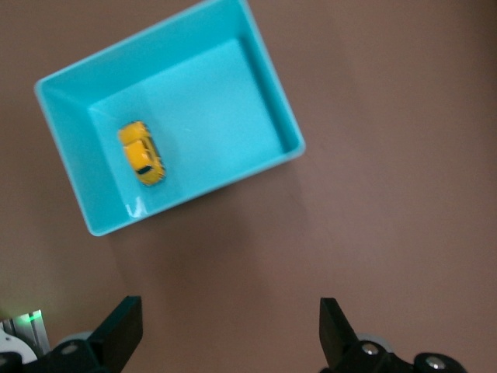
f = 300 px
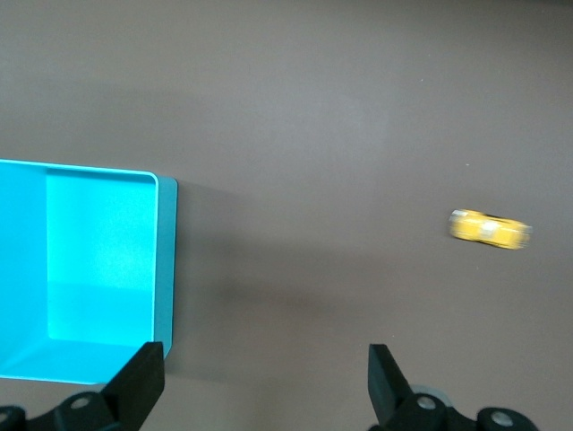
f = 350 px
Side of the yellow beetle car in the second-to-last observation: left.
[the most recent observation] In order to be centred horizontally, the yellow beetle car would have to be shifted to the left.
